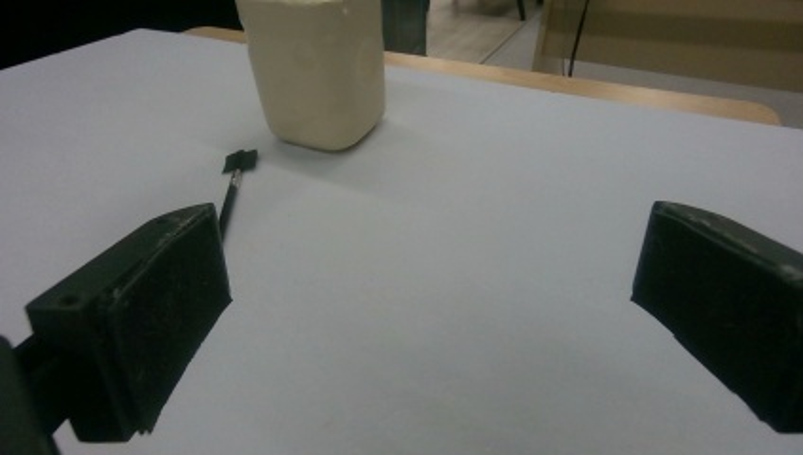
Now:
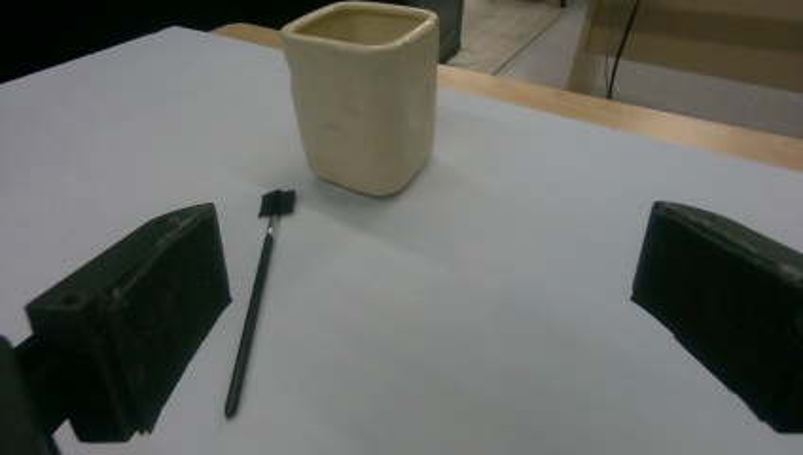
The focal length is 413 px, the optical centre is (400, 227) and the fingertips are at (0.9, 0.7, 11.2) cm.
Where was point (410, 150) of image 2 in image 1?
[361, 105]
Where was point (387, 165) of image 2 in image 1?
[340, 119]
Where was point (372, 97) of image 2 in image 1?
[320, 49]
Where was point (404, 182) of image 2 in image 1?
[358, 138]
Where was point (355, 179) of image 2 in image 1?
[311, 136]
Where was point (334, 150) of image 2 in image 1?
[290, 107]
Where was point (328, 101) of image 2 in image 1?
[281, 57]
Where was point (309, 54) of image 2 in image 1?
[261, 12]
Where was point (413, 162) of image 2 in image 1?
[366, 118]
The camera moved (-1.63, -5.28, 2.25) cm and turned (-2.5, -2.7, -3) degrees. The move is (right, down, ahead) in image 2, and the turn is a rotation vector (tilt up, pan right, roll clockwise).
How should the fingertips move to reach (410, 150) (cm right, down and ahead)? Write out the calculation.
In image 1: (361, 105)
Lens distortion: small
Corrected for the turn = (361, 105) rotated by (2.5, 2.7, 3) degrees = (387, 84)
Parallax in y = 84 − 150 = -66 px
Pixels from centre = 84 − 227 = -143 px
Depth = (focal length × move down − pixels from centre × move ahead) / parallax = (413 × (-5.28) − (-143) × 2.25) / (-66) = (-2180.64 − (-321.75)) / (-66) = -1858.89 / (-66) = 28.2 cm
Right of the camera = (x − centre x) × depth / focal length = (410 − 400) × 28.2 / 413 = 0.7 cm
Down from the camera = (y − centre y) × depth / focal length = (150 − 227) × 28.2 / 413 = -5.3 cm
Offset = (right, down, depth) − fingertips = (0.7, -5.3, 28.2) − (0.9, 0.7, 11.2) = (-0.2, -6.0, 17.0) cm
Would the fingertips close on that exact spot? no
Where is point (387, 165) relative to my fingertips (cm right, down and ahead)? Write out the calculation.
In image 1: (340, 119)
Lens distortion: small
Corrected for the turn = (340, 119) rotated by (2.5, 2.7, 3) degrees = (365, 98)
Parallax in y = 98 − 165 = -67 px
Pixels from centre = 98 − 227 = -129 px
Depth = (focal length × move down − pixels from centre × move ahead) / parallax = (413 × (-5.28) − (-129) × 2.25) / (-67) = (-2180.64 − (-290.25)) / (-67) = -1890.39 / (-67) = 28.2 cm
Right of the camera = (x − centre x) × depth / focal length = (387 − 400) × 28.2 / 413 = -0.9 cm
Down from the camera = (y − centre y) × depth / focal length = (165 − 227) × 28.2 / 413 = -4.2 cm
Offset = (right, down, depth) − fingertips = (-0.9, -4.2, 28.2) − (0.9, 0.7, 11.2) = (-1.8, -4.9, 17.0) cm
Would the fingertips close on that exact spot? no
